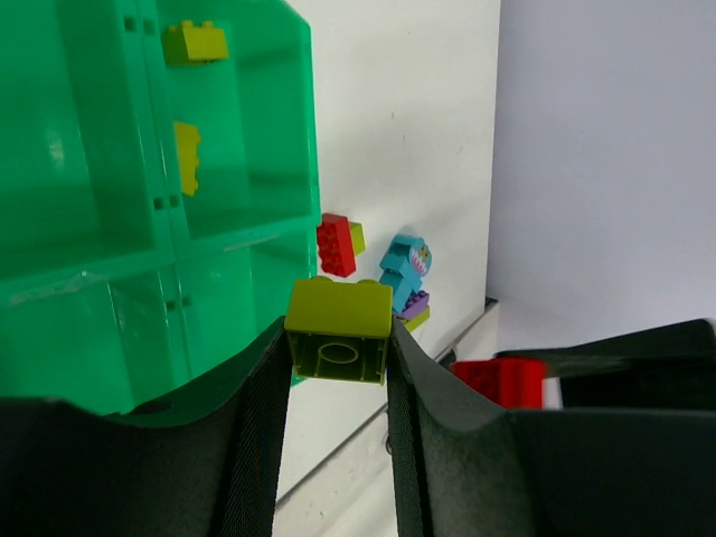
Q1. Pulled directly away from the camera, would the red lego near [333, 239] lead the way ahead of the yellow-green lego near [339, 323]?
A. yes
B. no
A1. A

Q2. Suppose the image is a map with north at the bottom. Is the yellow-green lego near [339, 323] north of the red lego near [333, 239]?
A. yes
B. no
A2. A

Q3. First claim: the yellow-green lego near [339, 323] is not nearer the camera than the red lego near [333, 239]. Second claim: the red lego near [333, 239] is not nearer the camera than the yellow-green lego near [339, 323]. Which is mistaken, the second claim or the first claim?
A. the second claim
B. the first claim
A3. B

